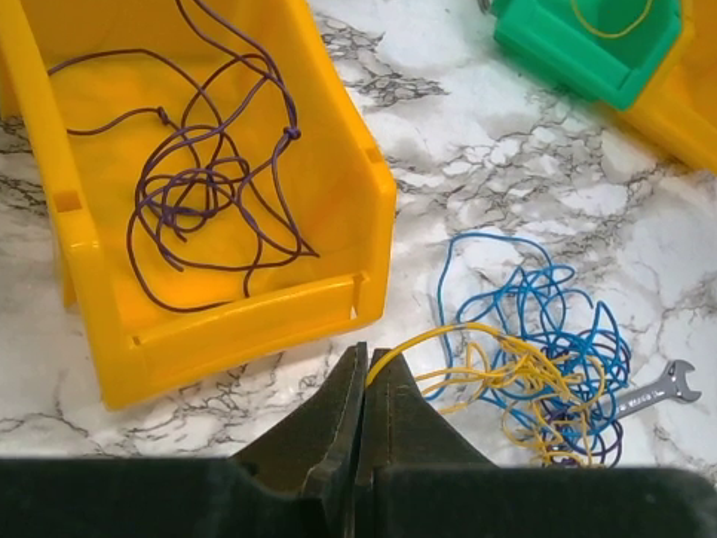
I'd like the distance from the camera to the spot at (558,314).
13.9 inches
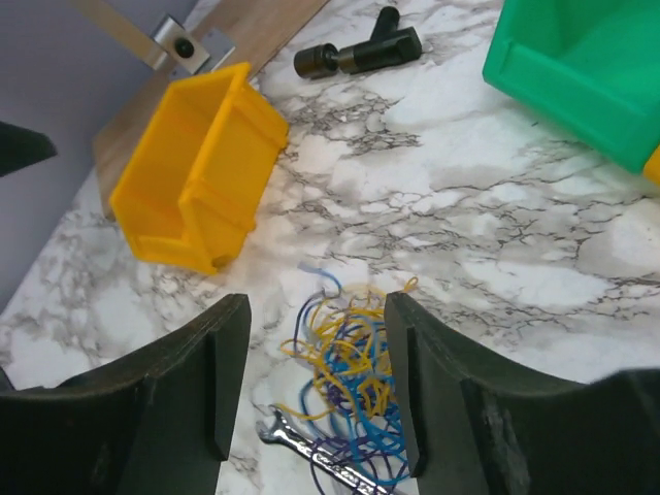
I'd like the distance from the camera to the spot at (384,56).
14.0 inches
